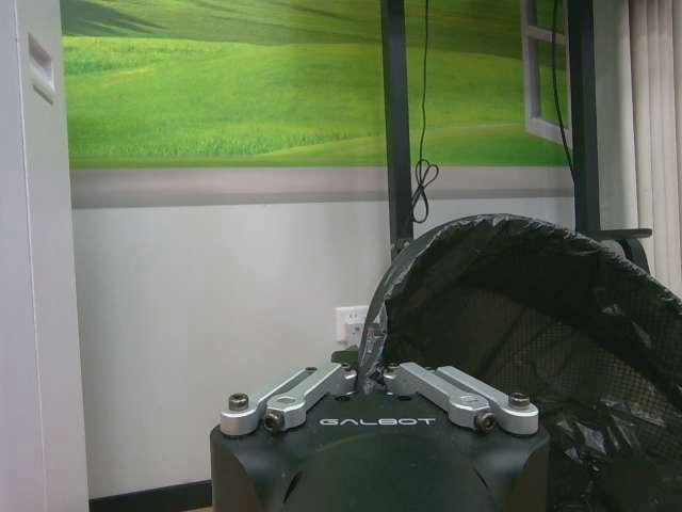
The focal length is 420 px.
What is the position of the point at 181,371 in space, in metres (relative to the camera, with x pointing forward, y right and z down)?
(0.950, -0.367, 0.246)

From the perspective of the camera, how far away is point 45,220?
22.40 inches

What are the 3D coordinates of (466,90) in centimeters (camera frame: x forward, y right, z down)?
(110.4, 32.7, -45.9)

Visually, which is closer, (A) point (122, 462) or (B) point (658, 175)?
(A) point (122, 462)

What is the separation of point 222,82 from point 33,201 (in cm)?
55.2

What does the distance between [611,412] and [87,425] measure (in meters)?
0.999

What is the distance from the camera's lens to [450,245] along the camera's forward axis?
245 mm

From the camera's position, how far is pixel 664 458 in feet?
0.806

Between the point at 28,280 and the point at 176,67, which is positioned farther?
the point at 176,67

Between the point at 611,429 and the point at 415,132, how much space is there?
91.9cm

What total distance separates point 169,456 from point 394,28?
3.537 ft

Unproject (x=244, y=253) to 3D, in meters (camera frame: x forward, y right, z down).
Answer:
(0.978, -0.229, -0.023)

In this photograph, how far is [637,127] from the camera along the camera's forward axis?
106.8 cm

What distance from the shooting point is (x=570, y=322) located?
285mm

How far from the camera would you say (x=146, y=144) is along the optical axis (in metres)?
0.923

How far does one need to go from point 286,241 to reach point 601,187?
87.8cm

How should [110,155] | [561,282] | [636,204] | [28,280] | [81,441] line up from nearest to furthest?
[561,282]
[28,280]
[81,441]
[110,155]
[636,204]

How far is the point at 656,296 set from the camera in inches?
9.99

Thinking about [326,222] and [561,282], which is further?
[326,222]

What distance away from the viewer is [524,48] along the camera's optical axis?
1.143 meters

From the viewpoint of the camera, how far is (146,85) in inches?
36.26

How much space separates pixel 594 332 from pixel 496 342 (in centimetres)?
6.4

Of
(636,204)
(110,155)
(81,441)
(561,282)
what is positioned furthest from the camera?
(636,204)
